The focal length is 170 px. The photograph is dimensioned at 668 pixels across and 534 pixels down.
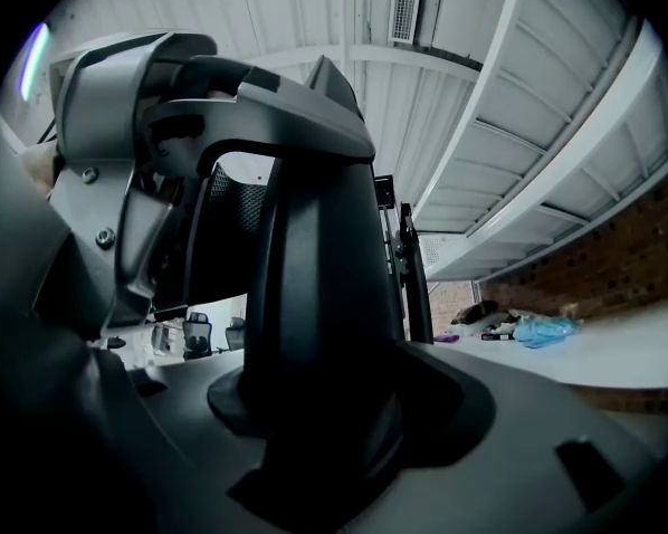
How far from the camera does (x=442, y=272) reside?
832mm

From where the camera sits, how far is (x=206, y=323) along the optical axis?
2417 millimetres

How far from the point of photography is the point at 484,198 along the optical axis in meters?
0.803

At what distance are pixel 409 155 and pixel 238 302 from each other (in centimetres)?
611.7

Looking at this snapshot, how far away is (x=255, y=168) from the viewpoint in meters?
1.831

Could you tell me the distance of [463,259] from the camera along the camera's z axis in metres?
0.626

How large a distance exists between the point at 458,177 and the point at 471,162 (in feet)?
0.358

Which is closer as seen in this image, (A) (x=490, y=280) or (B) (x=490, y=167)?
(B) (x=490, y=167)

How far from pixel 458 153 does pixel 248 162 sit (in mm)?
2150

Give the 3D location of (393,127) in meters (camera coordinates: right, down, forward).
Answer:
(0.583, -1.395, 1.311)

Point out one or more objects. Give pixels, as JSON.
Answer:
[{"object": "thick black post", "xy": [317, 292]}]

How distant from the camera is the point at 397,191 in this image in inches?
88.33

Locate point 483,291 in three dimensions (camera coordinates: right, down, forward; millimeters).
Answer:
(1219, 212, 1082)

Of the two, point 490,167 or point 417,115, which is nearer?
point 490,167

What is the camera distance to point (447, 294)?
163.4cm

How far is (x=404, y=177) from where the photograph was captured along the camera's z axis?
195.1cm

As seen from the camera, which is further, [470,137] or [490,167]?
[490,167]

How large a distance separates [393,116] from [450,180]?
109.1 cm
